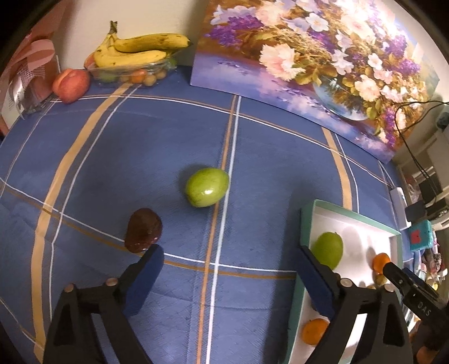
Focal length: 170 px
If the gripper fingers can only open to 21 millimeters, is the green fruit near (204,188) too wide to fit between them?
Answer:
yes
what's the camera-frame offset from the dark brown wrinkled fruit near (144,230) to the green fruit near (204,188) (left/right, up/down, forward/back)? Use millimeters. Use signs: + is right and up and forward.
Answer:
53, 38, 24
